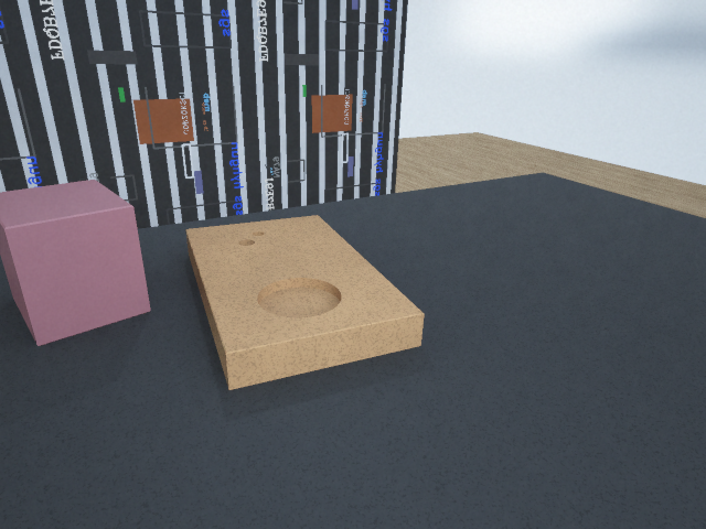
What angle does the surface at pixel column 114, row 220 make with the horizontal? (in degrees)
90 degrees
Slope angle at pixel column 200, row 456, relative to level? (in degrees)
0 degrees
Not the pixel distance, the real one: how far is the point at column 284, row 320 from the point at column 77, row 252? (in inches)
4 inches
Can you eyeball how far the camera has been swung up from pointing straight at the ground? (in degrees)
65 degrees
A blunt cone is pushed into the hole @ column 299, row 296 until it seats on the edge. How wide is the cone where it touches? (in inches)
2 inches
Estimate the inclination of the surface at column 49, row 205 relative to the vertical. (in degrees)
90 degrees
